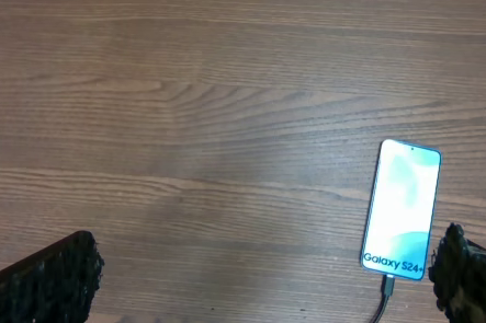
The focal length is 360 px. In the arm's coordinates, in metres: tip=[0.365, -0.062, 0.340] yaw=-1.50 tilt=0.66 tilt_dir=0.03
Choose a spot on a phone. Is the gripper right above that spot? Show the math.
Phone: pixel (399, 217)
Going straight down, the gripper lands at: (261, 212)
Error right in the image ≈ 0.167 m
Error up in the image ≈ -0.004 m
Image right, in the arm's axes = (cos(yaw), sin(yaw)) = (cos(-1.50), sin(-1.50)) = (0.071, -0.997)
Image up, in the arm's axes = (-sin(yaw), cos(yaw)) = (0.997, 0.071)
Move = error right × image right + error up × image up = 0.167 × (0.071, -0.997) + (-0.004) × (0.997, 0.071) = (0.008, -0.167) m
New position = tip + move = (0.365, -0.062) + (0.008, -0.167) = (0.373, -0.229) m
Distance to move = √(0.008² + (-0.167)²) = 0.167 m
Lined up (within 0.02 m)? 0.167 ≥ 0.02, so no
